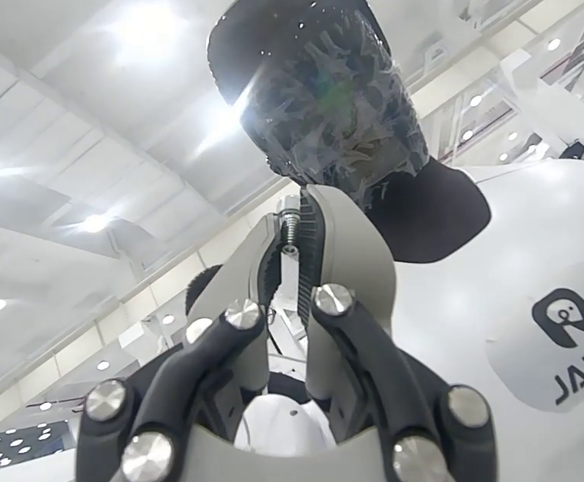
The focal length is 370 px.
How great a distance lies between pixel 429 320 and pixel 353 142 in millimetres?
157

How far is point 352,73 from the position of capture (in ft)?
0.995

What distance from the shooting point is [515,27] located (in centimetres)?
373.2

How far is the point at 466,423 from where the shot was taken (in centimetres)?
7.0

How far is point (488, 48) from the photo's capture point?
3.822 m

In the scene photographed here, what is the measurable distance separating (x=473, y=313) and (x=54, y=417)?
6.603 metres

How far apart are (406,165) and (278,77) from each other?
0.140m

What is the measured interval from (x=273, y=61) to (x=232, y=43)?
3.8 centimetres

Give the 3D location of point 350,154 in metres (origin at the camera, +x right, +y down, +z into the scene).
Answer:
(0.057, -0.077, 0.325)

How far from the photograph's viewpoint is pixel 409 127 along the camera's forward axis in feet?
1.069

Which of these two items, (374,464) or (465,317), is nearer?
(374,464)

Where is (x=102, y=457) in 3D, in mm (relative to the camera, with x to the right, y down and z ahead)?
(-34, 39, 66)

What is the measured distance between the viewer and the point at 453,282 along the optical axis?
27.6 centimetres

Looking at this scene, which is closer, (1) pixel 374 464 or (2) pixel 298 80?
(1) pixel 374 464

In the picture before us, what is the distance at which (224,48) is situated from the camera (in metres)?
0.298

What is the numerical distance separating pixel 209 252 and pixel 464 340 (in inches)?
170.51

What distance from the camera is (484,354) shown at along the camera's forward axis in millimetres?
244

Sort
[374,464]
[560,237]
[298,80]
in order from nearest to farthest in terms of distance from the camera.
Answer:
[374,464] → [560,237] → [298,80]

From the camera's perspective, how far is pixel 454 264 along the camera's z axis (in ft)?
0.929

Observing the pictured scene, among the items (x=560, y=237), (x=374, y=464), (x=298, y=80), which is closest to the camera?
(x=374, y=464)

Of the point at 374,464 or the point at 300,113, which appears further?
the point at 300,113

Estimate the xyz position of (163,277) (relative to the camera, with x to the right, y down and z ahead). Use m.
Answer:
(-1.542, 0.444, 4.558)

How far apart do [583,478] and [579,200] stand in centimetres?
18.7
